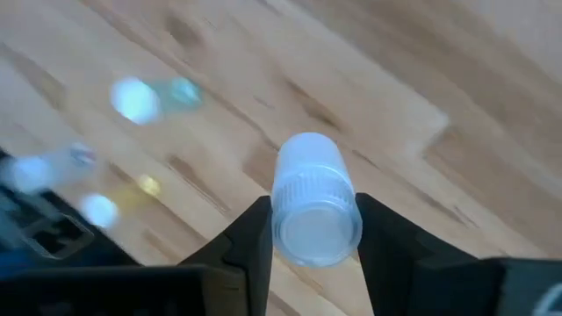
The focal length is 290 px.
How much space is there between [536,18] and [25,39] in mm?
416

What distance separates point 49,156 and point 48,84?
7.9 cm

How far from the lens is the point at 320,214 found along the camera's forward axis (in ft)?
0.299

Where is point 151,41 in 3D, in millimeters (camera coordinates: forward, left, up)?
(235, 114, 98)

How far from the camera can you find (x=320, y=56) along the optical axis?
0.201 meters

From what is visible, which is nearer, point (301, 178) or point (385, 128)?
point (301, 178)

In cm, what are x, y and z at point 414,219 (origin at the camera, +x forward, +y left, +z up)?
(21.8, -9.7, -4.7)

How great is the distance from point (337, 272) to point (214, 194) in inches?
5.20

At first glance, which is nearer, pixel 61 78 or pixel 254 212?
pixel 254 212

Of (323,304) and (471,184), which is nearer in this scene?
(471,184)

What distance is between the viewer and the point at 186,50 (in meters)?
0.229

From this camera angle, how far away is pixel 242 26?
21.0 cm

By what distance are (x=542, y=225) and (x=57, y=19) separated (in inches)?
16.82

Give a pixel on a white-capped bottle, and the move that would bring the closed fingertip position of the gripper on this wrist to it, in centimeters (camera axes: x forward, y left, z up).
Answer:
[313, 204], offset (-1.8, 0.2, 0.4)

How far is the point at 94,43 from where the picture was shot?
0.253 meters

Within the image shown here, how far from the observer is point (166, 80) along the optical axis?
0.242 meters

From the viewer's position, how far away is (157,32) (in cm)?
23.1

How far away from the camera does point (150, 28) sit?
0.232 m
